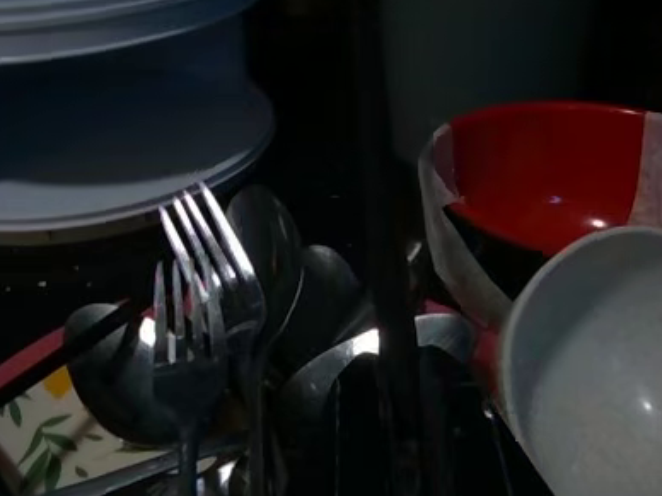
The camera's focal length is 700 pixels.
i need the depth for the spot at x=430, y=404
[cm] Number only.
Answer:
9.4
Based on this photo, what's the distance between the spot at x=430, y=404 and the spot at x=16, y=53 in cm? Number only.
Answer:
27.7
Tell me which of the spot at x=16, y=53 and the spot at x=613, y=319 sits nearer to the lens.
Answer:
spot at x=613, y=319
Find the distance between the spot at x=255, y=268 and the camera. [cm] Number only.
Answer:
24.2
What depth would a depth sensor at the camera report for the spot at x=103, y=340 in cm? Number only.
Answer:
24.5
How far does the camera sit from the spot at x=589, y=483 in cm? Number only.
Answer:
18.1
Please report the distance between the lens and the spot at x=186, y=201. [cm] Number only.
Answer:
26.7
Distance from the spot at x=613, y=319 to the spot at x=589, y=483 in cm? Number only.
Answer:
4.6
